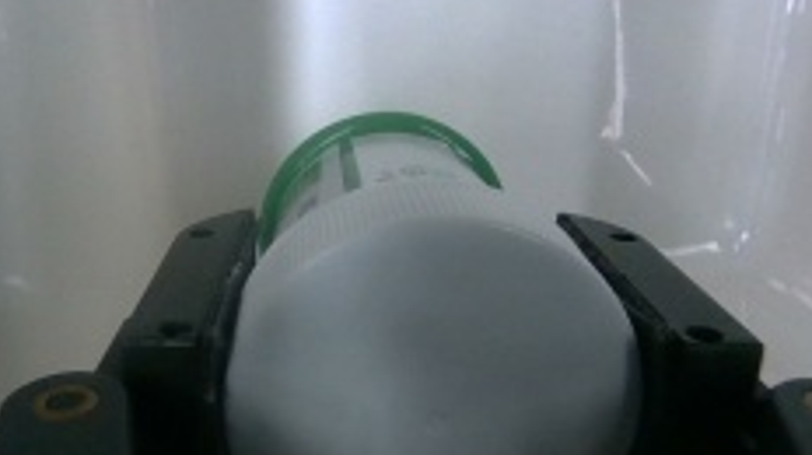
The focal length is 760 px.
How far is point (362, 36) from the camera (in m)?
0.18
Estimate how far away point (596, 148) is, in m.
0.19
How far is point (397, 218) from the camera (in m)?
0.07
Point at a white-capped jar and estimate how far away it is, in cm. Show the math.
Position in the image: (428, 400)
Edges: (238, 309), (641, 398)
Size in pixels = sqrt((641 - 238)^2 + (398 - 309)^2) = 413 px
True size: about 4.1 cm
Distance from the camera = focal length * true size / size in pixels = 760 * 4.1 / 413 = 7.5 cm
